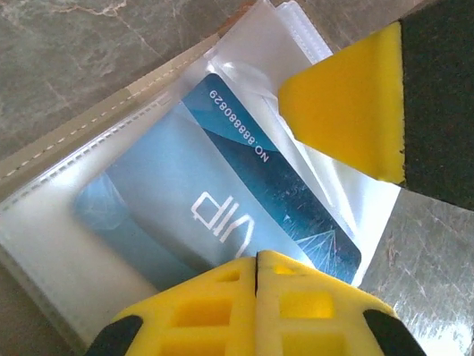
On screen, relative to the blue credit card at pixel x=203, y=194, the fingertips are lower.
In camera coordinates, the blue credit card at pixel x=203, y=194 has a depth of 0.094 metres.
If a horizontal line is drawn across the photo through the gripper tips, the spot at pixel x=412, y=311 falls below it.
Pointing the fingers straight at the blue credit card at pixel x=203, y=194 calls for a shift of 0.016 metres to the left and 0.018 metres up.
